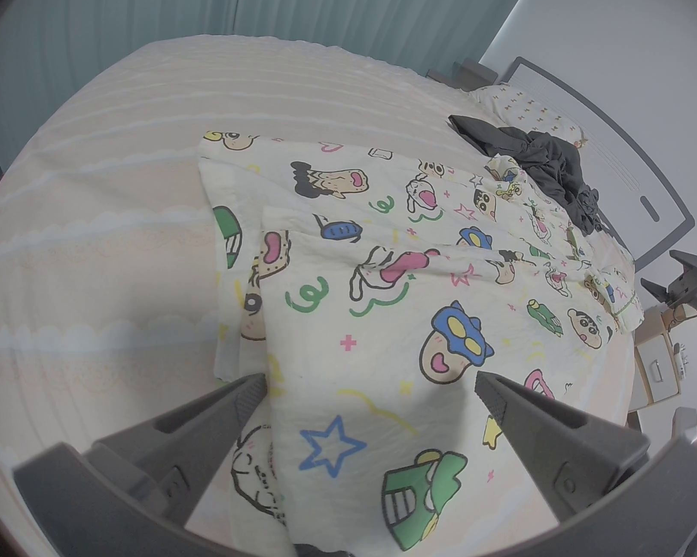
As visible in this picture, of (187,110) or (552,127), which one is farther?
(552,127)

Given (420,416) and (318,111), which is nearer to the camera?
(420,416)

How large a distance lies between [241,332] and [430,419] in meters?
0.095

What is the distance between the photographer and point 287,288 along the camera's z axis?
0.346ft

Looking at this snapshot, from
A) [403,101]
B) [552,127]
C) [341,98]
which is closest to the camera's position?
[341,98]

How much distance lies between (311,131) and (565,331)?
332mm

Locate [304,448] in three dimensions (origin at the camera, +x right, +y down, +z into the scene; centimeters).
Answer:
(-1.8, 6.5, 7.3)

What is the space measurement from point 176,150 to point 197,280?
0.140 metres

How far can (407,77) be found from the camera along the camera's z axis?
2.139ft

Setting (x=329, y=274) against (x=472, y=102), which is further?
(x=472, y=102)

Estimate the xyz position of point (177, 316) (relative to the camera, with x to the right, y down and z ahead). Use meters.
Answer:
(-0.087, 0.020, 0.098)

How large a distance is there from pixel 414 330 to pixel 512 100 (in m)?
1.587

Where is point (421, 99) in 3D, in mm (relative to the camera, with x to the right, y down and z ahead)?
(188, -482, 470)

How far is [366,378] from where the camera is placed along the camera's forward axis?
9.1cm

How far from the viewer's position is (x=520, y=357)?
11.8cm

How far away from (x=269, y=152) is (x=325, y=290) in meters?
0.132

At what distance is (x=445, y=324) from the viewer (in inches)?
4.53

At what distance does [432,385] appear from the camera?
95 mm

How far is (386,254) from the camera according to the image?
121 millimetres

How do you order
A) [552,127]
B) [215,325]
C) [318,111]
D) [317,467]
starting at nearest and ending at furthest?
[317,467], [215,325], [318,111], [552,127]

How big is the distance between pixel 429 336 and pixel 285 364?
7.0 cm

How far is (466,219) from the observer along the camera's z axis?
0.198 meters

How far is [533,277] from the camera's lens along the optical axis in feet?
0.583
